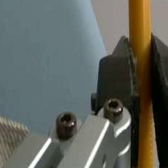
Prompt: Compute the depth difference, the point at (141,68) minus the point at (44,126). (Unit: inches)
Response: -17.2 inches

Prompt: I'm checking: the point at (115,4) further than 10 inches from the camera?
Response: yes

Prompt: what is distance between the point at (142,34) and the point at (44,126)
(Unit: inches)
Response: 18.1 inches

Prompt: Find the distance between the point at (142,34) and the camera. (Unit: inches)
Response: 4.7 inches

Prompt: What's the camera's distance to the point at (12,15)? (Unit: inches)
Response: 22.3 inches

